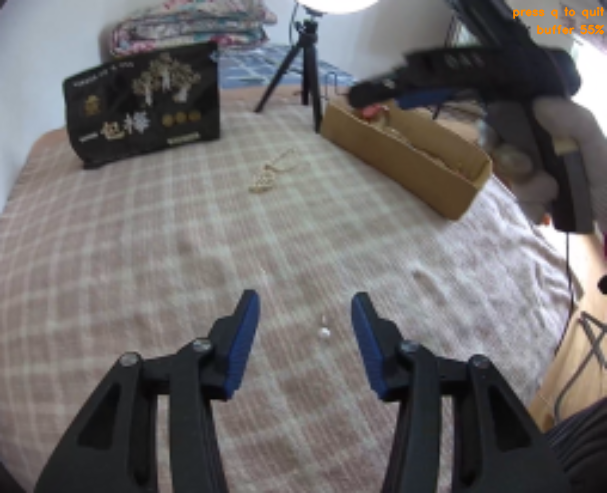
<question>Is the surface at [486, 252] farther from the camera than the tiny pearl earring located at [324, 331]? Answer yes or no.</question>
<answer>Yes.</answer>
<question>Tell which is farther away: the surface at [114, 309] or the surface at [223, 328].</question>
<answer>The surface at [114, 309].</answer>
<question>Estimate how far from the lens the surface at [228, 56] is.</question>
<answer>Around 83.9 centimetres.</answer>
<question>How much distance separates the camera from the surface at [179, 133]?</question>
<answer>Around 30.2 centimetres.</answer>
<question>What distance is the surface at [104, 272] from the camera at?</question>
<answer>Around 18.2 centimetres.</answer>
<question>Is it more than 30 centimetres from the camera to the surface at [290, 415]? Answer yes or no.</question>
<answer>No.</answer>
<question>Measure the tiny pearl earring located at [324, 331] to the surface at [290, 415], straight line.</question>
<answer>Around 7.1 centimetres.</answer>
